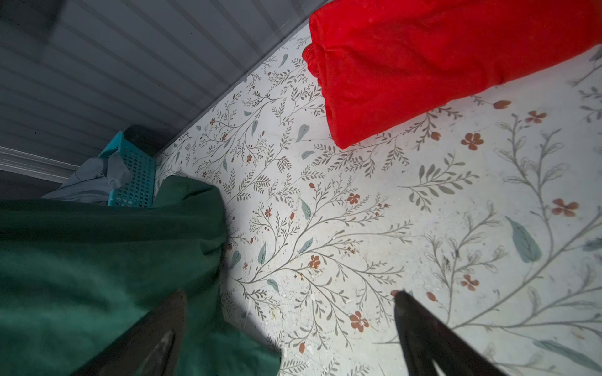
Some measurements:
Please report the distance between the lens and the point at (288, 61). Use inches. No need to be exact.
~16 inches
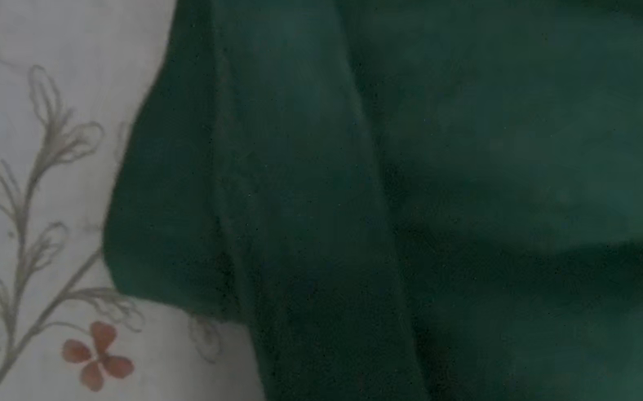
Please report the distance between the lens and the point at (245, 137). Use inches. No need to be exact.
~4 inches
